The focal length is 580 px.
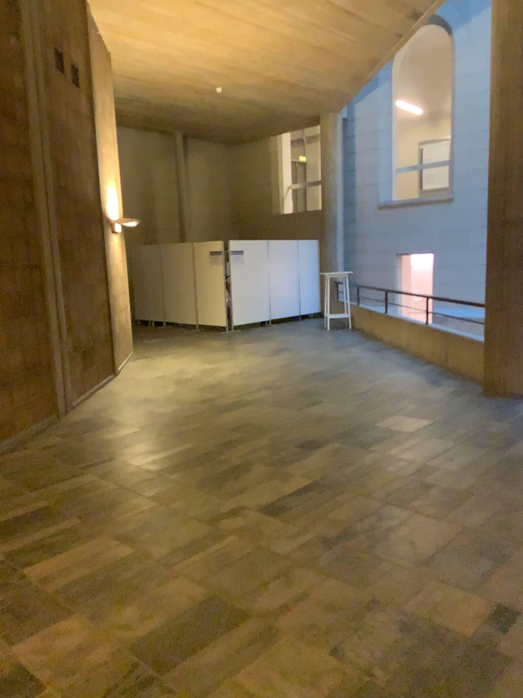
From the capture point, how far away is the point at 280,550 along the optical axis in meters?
3.03

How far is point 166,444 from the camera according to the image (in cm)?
484

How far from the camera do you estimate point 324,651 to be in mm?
2250

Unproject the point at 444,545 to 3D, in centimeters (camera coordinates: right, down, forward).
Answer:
(96, 107, 301)

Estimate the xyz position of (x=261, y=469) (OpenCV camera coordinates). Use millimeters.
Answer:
(8, 937, 4230)

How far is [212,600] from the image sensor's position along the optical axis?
2.61 meters

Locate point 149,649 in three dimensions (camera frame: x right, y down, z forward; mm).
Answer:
(-441, 1225, 2295)

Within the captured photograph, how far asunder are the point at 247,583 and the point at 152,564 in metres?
0.52

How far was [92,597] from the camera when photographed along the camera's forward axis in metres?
2.66

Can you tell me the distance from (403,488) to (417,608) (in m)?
1.30

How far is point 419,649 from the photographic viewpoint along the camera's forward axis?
2.25 meters

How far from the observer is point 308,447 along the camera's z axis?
15.3 feet

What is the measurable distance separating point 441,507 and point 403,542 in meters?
0.52

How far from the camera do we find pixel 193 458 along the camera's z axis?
450 centimetres

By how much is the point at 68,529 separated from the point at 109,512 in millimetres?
275

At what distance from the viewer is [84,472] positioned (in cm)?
425
